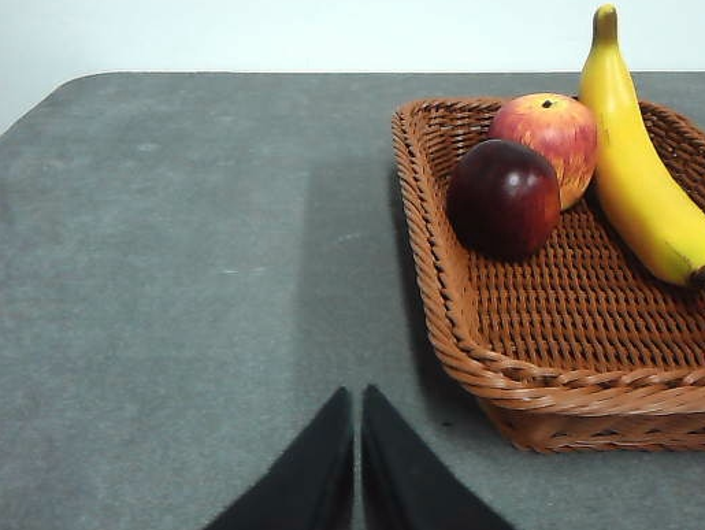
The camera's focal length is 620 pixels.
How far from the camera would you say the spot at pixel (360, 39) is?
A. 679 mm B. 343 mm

A.

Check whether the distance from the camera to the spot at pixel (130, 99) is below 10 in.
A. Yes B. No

B.

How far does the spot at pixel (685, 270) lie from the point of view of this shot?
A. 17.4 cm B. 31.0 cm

B.

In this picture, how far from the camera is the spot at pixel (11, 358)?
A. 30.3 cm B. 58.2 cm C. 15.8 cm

A.

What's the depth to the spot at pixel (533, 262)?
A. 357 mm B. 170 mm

A.

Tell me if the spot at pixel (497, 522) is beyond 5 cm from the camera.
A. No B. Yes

B.

